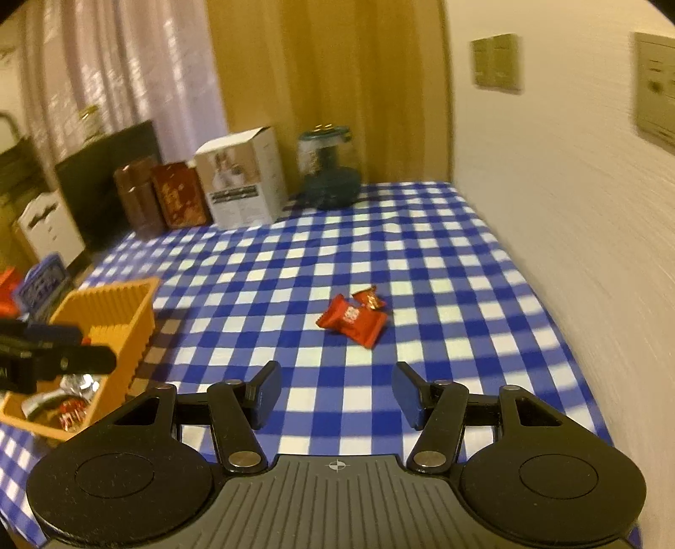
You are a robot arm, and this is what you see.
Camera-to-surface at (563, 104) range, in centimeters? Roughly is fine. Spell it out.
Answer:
Twenty-three centimetres
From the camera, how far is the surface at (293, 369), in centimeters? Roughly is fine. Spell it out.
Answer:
Thirty-three centimetres
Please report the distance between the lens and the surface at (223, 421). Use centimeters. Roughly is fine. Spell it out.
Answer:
Seven centimetres
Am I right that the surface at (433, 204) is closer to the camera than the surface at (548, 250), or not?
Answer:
No
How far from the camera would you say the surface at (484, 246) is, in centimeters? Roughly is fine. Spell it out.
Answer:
Forty-six centimetres
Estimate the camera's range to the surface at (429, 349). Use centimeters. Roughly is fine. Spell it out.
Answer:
Thirty-two centimetres
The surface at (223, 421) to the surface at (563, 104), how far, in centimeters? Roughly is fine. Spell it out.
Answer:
Thirty-nine centimetres
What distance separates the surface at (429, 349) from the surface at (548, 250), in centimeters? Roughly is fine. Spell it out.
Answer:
Twenty centimetres
